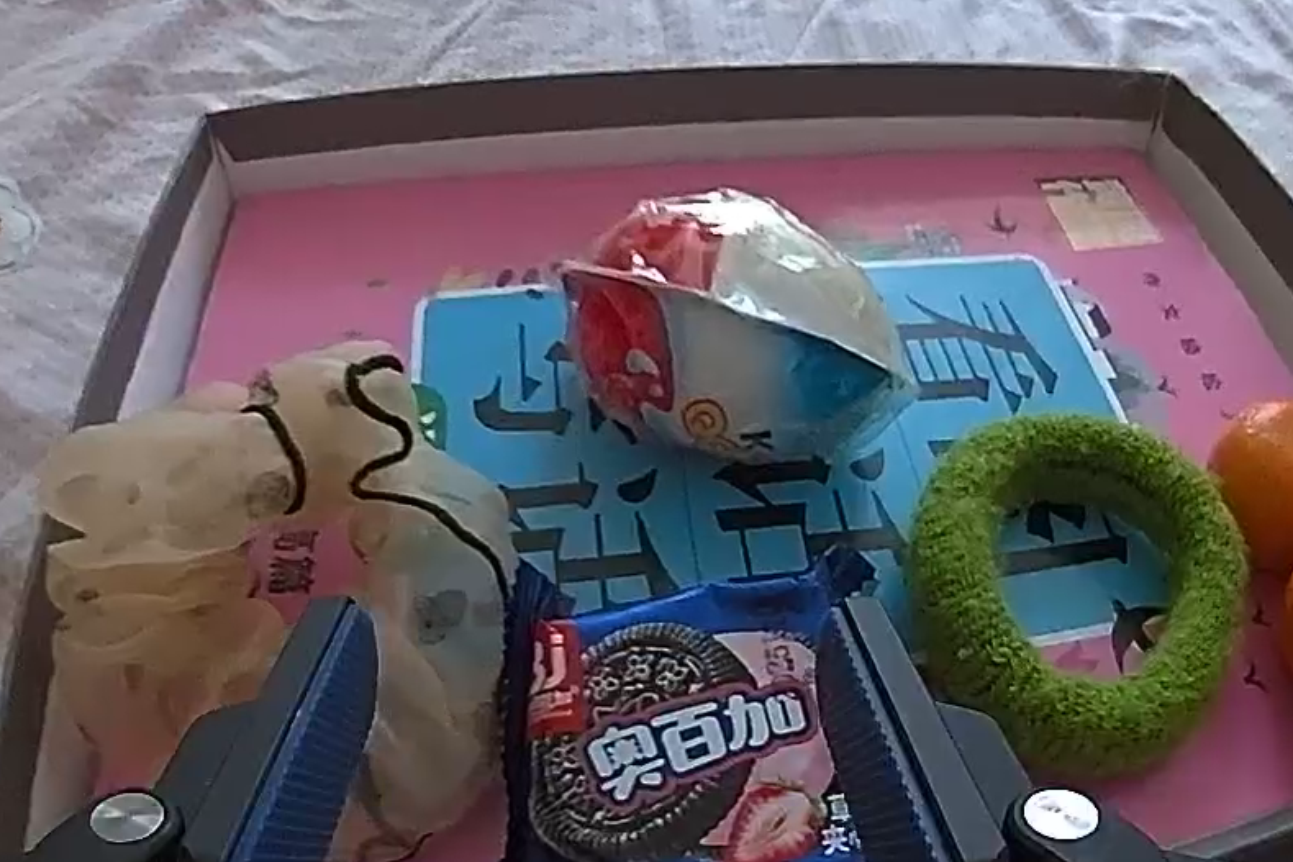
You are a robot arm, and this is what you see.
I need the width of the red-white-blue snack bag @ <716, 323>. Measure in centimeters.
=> Just about 6.2cm.
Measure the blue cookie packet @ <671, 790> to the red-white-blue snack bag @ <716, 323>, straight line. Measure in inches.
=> 3.3in or so.
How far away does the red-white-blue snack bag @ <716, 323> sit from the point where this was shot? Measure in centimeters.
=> 18.3cm, roughly.
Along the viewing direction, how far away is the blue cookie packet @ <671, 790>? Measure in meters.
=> Estimated at 0.141m.
